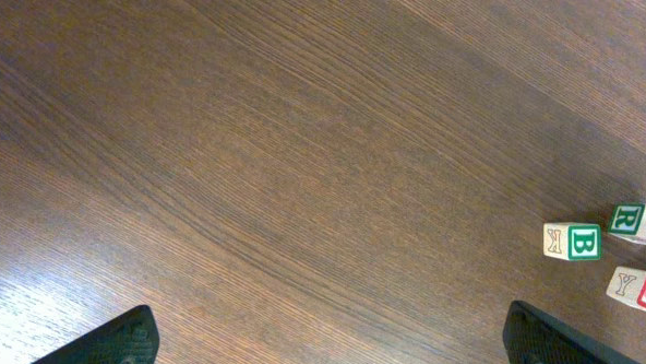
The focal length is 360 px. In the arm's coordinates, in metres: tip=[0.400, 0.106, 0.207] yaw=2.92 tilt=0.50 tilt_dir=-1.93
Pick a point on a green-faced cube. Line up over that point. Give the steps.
Green-faced cube: at (642, 223)
Where the gripper would land: (313, 246)
Error right in the image ≈ 0.282 m
Error up in the image ≈ 0.023 m
Image right, in the arm's axes = (cos(yaw), sin(yaw)) = (cos(2.92), sin(2.92)) = (-0.976, 0.220)
Image up, in the arm's axes = (-sin(yaw), cos(yaw)) = (-0.220, -0.976)
Move = error right × image right + error up × image up = 0.282 × (-0.976, 0.220) + 0.023 × (-0.220, -0.976) = (-0.280, 0.040) m
Target = tip + move = (0.400, 0.106) + (-0.280, 0.040) = (0.120, 0.146) m
Length of the move = √((-0.280)² + 0.040²) = 0.283 m
Already lined up (within 0.02 m)? 0.283 ≥ 0.02, so no
